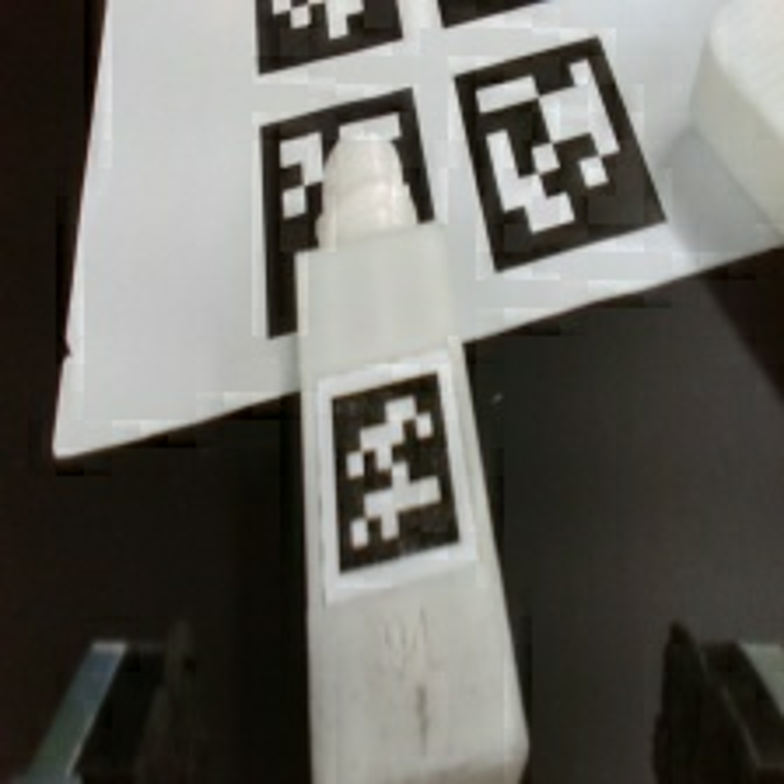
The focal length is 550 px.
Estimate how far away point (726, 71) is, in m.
0.141
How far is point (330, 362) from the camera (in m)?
0.103
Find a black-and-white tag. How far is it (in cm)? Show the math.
Position in the image: (558, 166)
Edge pixels: (478, 174), (632, 127)
Size in the image = sqrt((632 - 478)**2 + (174 - 127)**2) = 161 px
Physical size ~ 4.7 cm
Distance from the camera = focal length * physical size / size in the image = 550 * 4.7 / 161 = 16.1 cm
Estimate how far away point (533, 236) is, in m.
0.151
